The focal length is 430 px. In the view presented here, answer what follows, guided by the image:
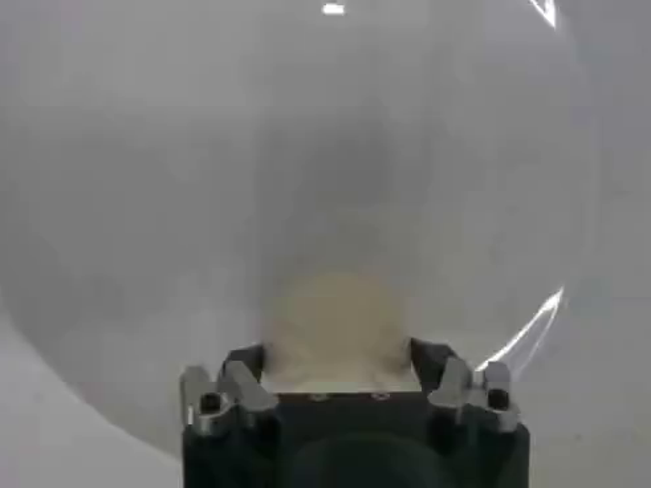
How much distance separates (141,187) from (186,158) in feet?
0.086

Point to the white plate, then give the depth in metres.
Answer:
[157, 199], 0.212 metres

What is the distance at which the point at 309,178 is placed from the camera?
0.750 feet

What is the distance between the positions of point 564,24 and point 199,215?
22.2 cm

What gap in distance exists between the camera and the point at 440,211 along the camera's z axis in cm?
24.2

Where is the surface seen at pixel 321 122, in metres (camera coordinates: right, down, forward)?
(-0.002, -0.064, 0.228)

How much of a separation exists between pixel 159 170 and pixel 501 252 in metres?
0.190

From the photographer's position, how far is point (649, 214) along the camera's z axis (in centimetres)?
27.4

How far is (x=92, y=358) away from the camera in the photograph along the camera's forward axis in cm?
20.2

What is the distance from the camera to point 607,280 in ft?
0.888

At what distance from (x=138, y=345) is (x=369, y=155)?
15.3 centimetres

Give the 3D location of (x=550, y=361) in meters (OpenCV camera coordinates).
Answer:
(0.136, 0.071, 0.261)

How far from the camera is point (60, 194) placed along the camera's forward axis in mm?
199

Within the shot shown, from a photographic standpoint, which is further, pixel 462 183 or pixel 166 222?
pixel 462 183

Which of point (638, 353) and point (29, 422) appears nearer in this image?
point (29, 422)

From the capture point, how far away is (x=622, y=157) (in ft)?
0.882

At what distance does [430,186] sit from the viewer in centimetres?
24.1

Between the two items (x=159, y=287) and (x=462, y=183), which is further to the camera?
(x=462, y=183)
